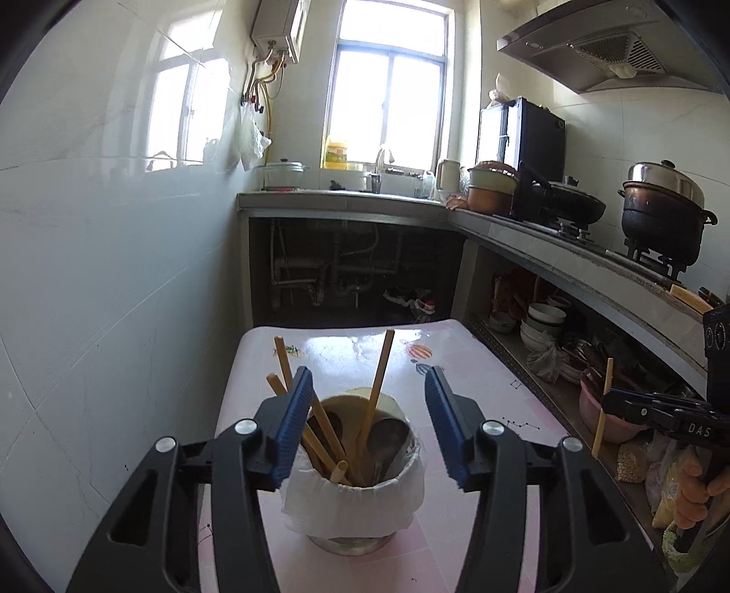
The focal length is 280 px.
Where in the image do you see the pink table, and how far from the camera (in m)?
[484, 379], 0.551 m

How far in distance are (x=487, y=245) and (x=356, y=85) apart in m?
1.443

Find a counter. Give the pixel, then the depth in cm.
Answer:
(570,269), 51.5 cm

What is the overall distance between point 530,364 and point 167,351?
3.446 ft

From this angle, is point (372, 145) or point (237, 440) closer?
point (237, 440)

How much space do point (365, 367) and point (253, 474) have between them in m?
0.512

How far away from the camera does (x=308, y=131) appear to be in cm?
144.5

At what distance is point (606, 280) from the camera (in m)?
0.410

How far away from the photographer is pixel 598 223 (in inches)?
34.48

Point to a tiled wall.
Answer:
(91,297)

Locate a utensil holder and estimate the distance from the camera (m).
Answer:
[356,507], 0.168 m

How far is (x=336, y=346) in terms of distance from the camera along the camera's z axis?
0.629 metres

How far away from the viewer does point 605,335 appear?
28.82 inches

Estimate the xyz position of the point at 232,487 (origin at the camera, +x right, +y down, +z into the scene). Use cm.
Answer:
(-3.2, 4.3, 5.1)

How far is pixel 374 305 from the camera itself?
173.3 cm

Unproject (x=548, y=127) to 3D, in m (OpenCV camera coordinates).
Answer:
(0.882, -0.868, 0.928)

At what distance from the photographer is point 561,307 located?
3.324 ft

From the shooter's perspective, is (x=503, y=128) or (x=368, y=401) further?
(x=503, y=128)

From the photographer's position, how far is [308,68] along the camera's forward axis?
4.171 feet

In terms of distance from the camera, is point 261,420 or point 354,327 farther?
point 354,327

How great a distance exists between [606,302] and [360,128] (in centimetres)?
172.9

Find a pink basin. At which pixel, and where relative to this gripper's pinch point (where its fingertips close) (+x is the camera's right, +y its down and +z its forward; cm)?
[594, 410], offset (57.3, 22.4, 36.4)
